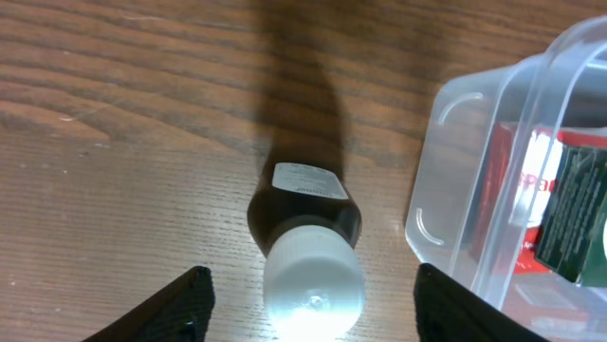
- Say the depth of the bottle at [302, 213]. Report lengths in meters. No need to be exact.
= 0.12
- gap between jaw tips and the container at [544, 93]? Report lengths in meters. No need to be exact.
= 0.09
